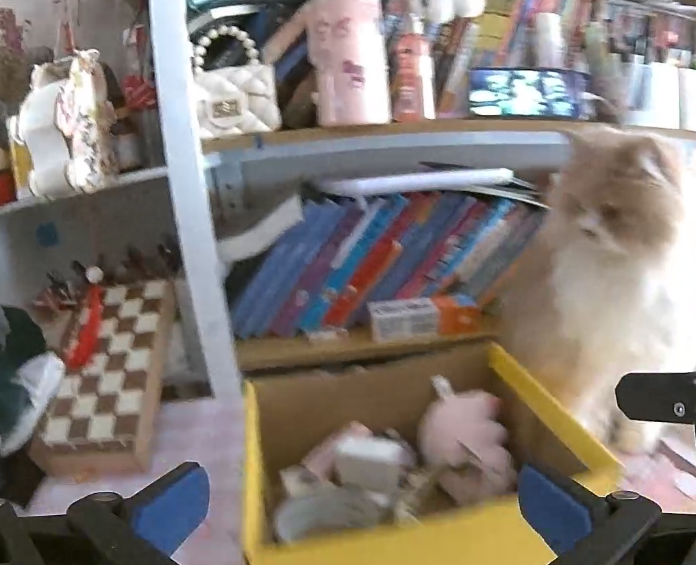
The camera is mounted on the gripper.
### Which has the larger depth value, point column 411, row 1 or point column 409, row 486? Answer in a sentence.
The more distant is point column 411, row 1.

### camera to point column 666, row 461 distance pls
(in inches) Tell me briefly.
Estimated at 16.6 inches.

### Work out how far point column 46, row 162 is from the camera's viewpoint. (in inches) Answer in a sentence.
It's about 20.0 inches away.

